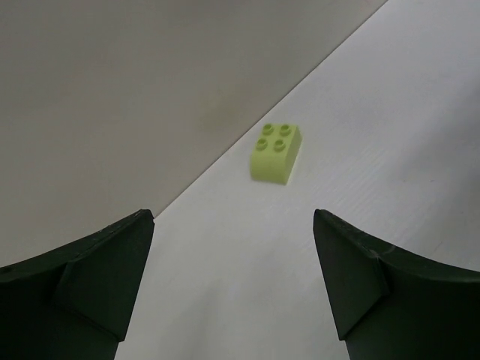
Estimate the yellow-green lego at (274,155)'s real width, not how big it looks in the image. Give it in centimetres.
3.5 cm
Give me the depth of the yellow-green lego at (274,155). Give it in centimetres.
23.7 cm
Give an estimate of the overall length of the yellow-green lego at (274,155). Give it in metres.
0.049 m
